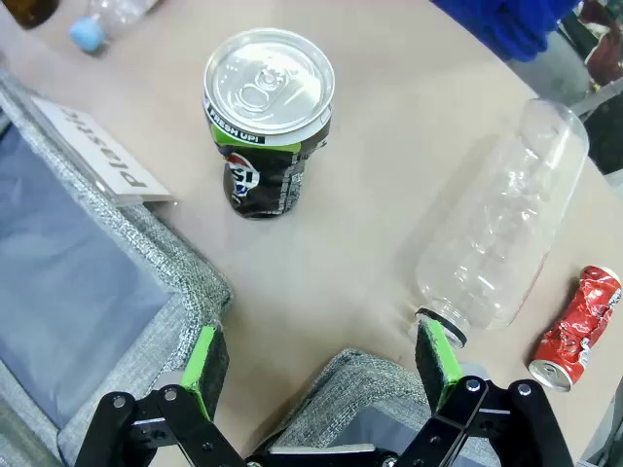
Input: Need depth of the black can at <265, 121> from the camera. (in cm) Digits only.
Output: 13
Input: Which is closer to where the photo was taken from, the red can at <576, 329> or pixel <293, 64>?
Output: pixel <293, 64>
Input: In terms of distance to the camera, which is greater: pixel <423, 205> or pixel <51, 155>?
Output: pixel <423, 205>
